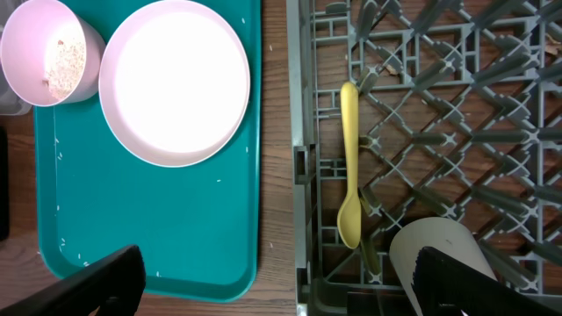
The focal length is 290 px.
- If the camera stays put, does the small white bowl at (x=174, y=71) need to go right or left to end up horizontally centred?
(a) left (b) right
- (b) right
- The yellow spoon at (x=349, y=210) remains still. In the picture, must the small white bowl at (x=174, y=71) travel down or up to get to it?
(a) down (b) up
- (a) down
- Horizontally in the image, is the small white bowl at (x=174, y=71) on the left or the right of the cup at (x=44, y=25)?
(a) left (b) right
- (b) right
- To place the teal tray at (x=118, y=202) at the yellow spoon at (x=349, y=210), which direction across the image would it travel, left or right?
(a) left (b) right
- (b) right
